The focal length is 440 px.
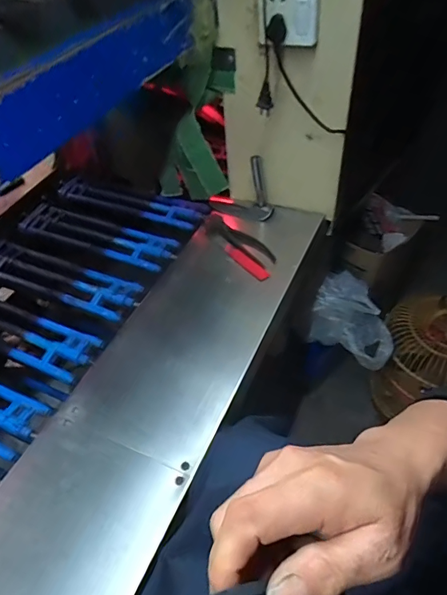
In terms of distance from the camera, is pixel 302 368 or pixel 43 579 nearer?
pixel 43 579

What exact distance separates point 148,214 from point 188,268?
26.0 cm

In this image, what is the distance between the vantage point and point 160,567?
496mm

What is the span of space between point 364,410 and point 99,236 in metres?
0.993

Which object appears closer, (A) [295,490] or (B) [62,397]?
(A) [295,490]

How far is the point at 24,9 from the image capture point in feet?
2.012

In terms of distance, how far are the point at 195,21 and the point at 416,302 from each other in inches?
38.27

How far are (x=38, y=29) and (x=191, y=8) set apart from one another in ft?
0.741

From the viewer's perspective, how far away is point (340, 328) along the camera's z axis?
46.31 inches

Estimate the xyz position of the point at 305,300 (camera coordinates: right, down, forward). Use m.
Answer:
(0.213, 0.007, 1.131)

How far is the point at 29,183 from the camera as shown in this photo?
1.156 meters

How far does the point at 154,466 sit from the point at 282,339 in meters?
0.714

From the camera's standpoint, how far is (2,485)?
22.77 inches

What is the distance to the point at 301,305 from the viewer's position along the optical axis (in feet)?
3.720

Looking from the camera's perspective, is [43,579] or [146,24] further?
[146,24]

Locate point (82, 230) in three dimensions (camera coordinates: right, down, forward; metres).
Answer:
(-0.334, -0.159, 1.028)

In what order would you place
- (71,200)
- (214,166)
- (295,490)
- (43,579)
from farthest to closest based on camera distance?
(71,200)
(214,166)
(43,579)
(295,490)

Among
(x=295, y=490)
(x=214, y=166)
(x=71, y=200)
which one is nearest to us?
(x=295, y=490)

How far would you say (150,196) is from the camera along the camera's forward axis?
3.567 feet

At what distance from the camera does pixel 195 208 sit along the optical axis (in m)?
1.057

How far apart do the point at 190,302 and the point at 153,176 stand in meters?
0.387

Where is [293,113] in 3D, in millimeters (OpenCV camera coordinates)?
(122, -321, 757)

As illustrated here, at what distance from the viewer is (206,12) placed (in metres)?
0.689
